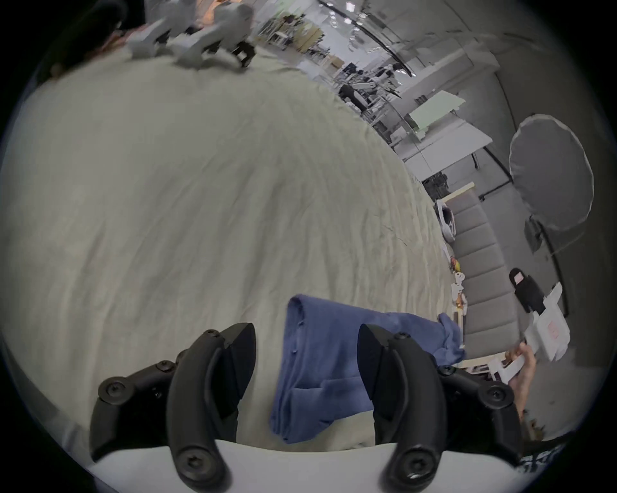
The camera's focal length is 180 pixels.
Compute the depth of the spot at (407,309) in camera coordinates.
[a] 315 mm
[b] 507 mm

a

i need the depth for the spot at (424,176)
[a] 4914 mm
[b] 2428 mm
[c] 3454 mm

b

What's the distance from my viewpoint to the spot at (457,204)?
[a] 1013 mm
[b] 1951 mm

a

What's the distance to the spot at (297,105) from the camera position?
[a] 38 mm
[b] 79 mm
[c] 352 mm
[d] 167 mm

c

